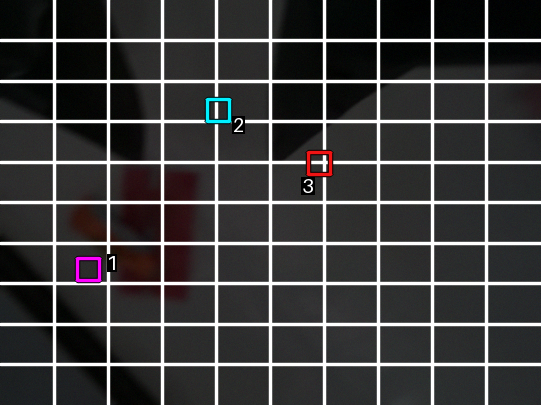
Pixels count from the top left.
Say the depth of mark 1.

30.6 centimeters

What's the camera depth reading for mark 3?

31.0 centimeters

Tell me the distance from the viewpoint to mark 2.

29.1 centimeters

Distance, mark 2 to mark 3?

9.4 centimeters

